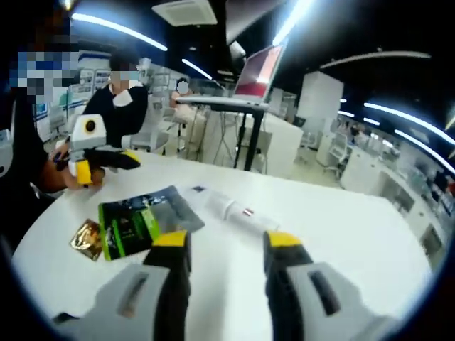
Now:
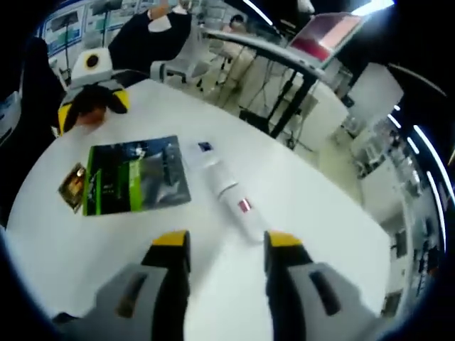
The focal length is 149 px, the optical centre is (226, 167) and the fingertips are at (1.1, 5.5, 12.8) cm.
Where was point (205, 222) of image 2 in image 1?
[221, 241]
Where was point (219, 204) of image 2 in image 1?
[228, 222]
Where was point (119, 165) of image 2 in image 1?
[131, 214]
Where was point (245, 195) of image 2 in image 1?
[245, 207]
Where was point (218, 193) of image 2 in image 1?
[224, 213]
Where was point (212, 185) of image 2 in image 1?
[217, 211]
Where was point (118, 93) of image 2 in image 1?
[125, 153]
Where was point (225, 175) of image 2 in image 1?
[224, 199]
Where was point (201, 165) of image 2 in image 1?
[202, 201]
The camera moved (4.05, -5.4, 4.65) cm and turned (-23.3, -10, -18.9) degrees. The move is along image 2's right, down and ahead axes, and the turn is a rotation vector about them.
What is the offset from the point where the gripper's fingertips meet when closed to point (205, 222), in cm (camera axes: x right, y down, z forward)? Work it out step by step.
Match in image 1: (221, 241)
Lens distortion: small
Without the rotation = (221, 241) rotated by (23.3, 10, 18.9) degrees = (234, 175)
Parallax in y = 175 − 222 = -47 px
Pixels from centre = 175 − 167 = 8 px
Depth = (focal length × move down − pixels from centre × move ahead) ÷ parallax = (149 × (-5.4) − 8 × 4.65) ÷ (-47) = (-804.6 − 37.2) ÷ (-47) = -841.8 ÷ (-47) = 17.9 cm
Right of the camera ≈ -2.7 cm
Down from the camera ≈ 6.9 cm
Offset = (right, down, depth) − fingertips = (-2.7, 6.9, 17.9) − (1.1, 5.5, 12.8) = (-3.8, 1.4, 5.1) cm
Between the fingers? no
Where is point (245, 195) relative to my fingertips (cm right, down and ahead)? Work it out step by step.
Match in image 1: (245, 207)
Lens distortion: small
Without the rotation = (245, 207) rotated by (23.3, 10, 18.9) degrees = (267, 155)
Parallax in y = 155 − 195 = -40 px
Pixels from centre = 155 − 167 = -12 px
Depth = (focal length × move down − pixels from centre × move ahead) ÷ parallax = (149 × (-5.4) − (-12) × 4.65) ÷ (-40) = (-804.6 − (-55.8)) ÷ (-40) = -748.8 ÷ (-40) = 18.7 cm
Right of the camera = (x − centre x) × depth ÷ focal length = (245 − 226) × 18.7 ÷ 149 = 2.4 cm
Down from the camera = (y − centre y) × depth ÷ focal length = (195 − 167) × 18.7 ÷ 149 = 3.5 cm
Offset = (right, down, depth) − fingertips = (2.4, 3.5, 18.7) − (1.1, 5.5, 12.8) = (1.3, -2.0, 5.9) cm
Between the fingers? no
